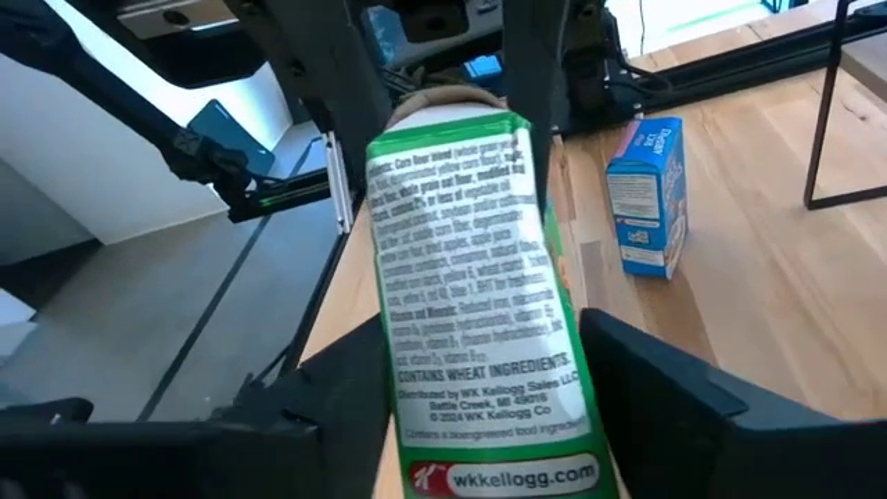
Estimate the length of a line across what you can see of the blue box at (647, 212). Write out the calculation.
Actual size ≈ 13.5 cm
Endpoints: (642, 120), (651, 275)
Apparent size = √((651 - 642)² + (275 - 120)²) = 155 px
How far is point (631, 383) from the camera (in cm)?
8.0
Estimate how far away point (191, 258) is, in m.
2.860
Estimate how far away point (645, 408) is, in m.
0.076
